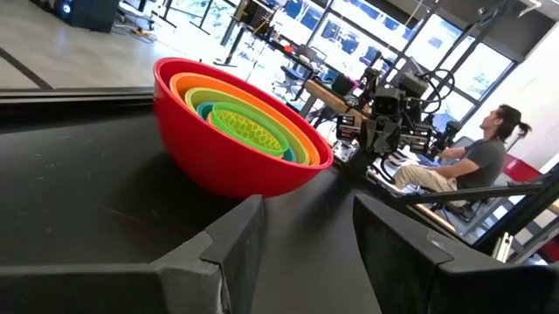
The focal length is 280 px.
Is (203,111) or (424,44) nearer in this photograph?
(203,111)

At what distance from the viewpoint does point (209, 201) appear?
35.9 centimetres

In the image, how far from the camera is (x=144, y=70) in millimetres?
3166

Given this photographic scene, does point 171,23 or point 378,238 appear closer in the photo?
point 378,238

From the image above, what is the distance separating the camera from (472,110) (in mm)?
3851

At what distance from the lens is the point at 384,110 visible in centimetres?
62.9

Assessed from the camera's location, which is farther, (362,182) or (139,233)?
(362,182)

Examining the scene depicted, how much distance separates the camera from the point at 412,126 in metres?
0.614

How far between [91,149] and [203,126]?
0.147 m

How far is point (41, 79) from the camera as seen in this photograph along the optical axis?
6.481 ft

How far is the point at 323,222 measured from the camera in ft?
1.566

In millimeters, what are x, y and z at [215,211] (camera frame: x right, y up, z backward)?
(-82, -64, -349)

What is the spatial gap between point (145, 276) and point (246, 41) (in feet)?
13.231

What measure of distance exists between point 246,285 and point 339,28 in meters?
4.302

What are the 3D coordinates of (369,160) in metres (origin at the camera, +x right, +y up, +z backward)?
(0.225, 0.000, -0.724)

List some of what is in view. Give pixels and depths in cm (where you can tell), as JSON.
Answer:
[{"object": "person", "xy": [476, 161]}, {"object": "bright green bowl", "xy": [249, 129], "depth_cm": 44.2}]

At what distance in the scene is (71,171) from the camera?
0.280 metres

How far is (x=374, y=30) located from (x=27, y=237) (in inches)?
172.01
